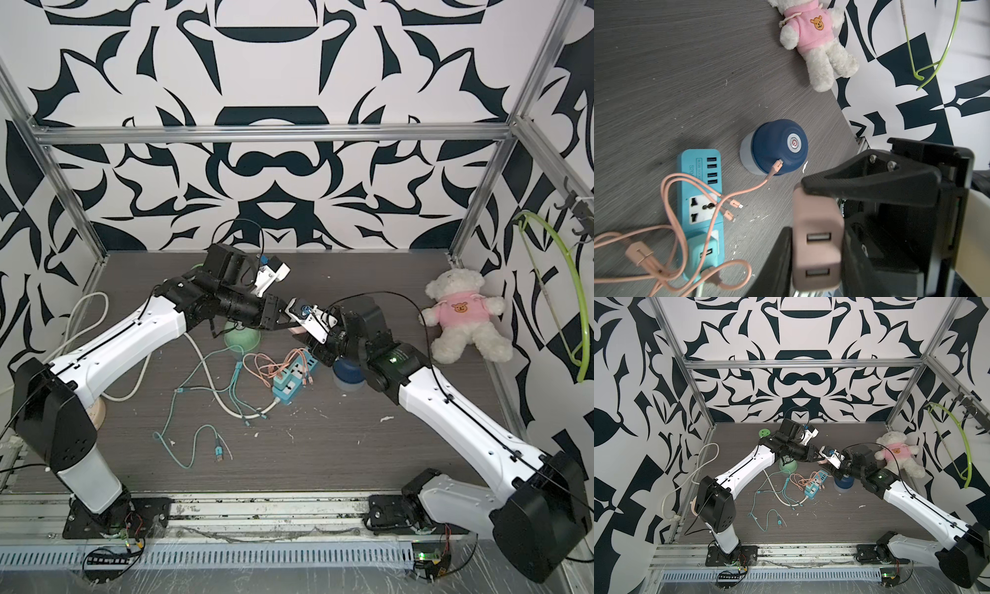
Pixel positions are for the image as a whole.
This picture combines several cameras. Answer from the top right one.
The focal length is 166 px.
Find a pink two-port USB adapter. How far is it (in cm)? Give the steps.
Position in the image: (816, 246)
Endpoints: (792, 237), (843, 237)
Apparent span = 843 − 792 = 51 px
Actual span ≈ 2.4 cm
Depth = focal length × actual span / apparent span = 166 × 2.4 / 51 = 7.8 cm
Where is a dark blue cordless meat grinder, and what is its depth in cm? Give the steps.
Position in the image: (777, 146)
Endpoints: (765, 122), (782, 174)
Apparent span = √((782 − 765)² + (174 − 122)²) = 55 px
Actual span ≈ 8.2 cm
Depth = focal length × actual span / apparent span = 166 × 8.2 / 55 = 24.7 cm
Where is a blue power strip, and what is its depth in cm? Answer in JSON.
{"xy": [700, 206], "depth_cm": 22.7}
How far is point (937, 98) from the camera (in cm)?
51.6
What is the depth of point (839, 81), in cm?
63.7
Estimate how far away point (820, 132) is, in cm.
50.9
